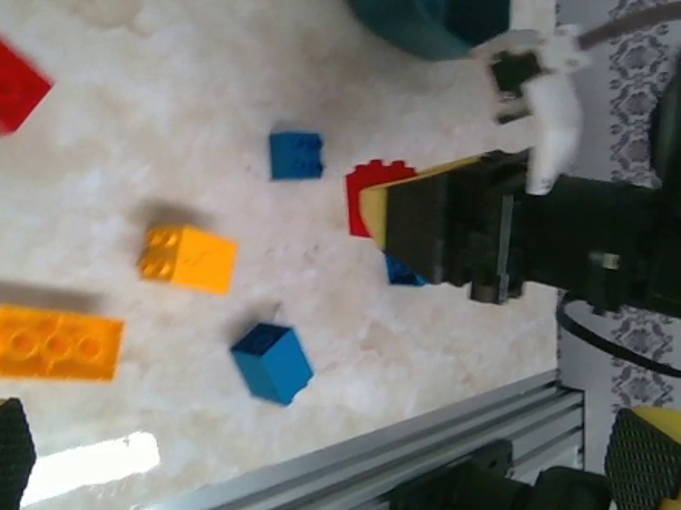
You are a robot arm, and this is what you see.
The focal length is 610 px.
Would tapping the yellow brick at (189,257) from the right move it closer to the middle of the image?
no
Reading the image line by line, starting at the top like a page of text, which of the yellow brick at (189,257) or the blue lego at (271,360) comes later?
the blue lego
